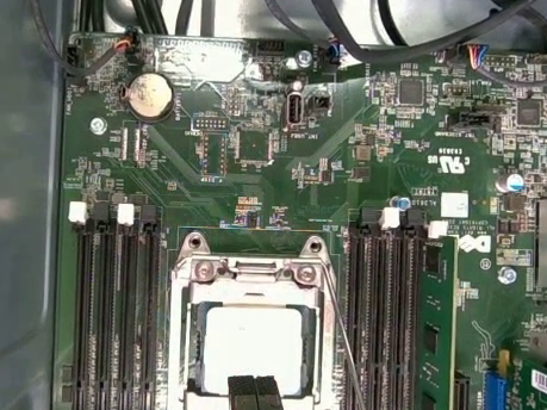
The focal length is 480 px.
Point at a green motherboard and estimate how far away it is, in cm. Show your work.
Pixel: (304, 173)
Endpoints: (59, 250), (538, 264)
Apparent size = sqrt((538 - 59)^2 + (264 - 250)^2) = 479 px
Physical size ≈ 22.6 cm
Depth = focal length * physical size / apparent size = 480 * 22.6 / 479 = 22.6 cm
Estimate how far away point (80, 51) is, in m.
0.21
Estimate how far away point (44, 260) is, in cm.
20.7
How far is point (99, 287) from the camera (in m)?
0.21
